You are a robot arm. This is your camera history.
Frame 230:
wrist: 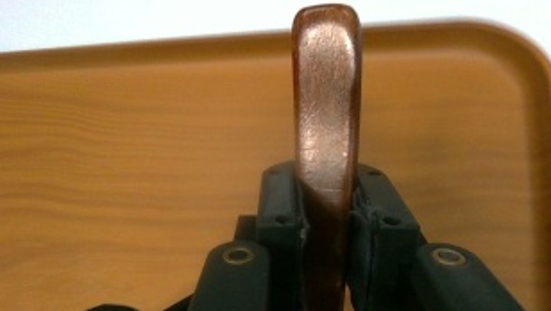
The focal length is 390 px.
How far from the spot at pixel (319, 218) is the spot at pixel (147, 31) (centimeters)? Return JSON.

{"estimate_cm": 19.5}

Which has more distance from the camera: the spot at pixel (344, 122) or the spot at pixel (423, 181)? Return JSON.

{"estimate": "spot at pixel (423, 181)"}

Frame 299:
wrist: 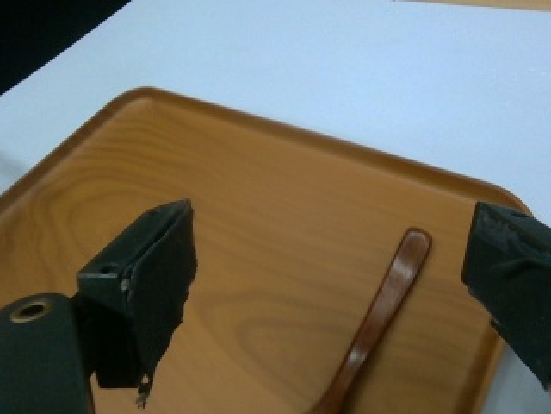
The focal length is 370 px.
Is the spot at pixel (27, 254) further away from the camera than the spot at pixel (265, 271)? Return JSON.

{"estimate": true}

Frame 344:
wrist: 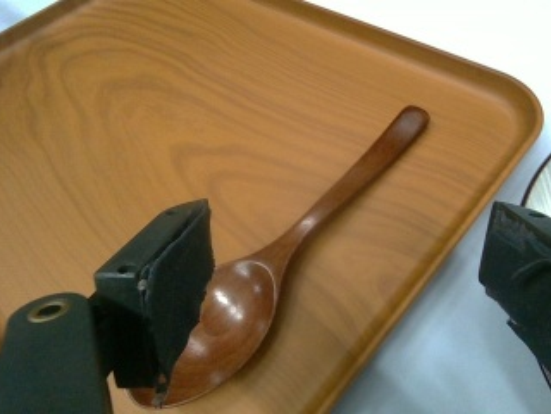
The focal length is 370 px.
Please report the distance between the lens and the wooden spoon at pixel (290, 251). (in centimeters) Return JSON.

{"estimate_cm": 16.7}

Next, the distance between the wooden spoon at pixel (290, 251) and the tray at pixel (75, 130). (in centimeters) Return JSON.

{"estimate_cm": 17.6}

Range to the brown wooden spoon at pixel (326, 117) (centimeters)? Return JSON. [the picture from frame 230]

{"estimate_cm": 8.1}

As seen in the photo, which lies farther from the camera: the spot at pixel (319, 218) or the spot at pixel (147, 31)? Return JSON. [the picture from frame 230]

{"estimate": "spot at pixel (147, 31)"}

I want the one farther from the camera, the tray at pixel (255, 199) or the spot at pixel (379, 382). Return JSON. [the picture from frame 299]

{"estimate": "tray at pixel (255, 199)"}

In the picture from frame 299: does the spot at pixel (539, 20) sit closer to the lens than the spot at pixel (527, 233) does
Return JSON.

{"estimate": false}

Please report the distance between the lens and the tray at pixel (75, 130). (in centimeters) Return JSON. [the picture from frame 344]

{"estimate_cm": 25.4}

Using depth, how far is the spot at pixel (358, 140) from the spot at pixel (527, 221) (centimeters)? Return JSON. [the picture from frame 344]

{"estimate_cm": 12.9}

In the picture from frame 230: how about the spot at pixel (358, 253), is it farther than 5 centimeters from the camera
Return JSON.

{"estimate": true}

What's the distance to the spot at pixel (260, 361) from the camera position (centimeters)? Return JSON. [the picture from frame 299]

{"estimate_cm": 19.9}

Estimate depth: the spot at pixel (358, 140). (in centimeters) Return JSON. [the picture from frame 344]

{"estimate_cm": 19.9}

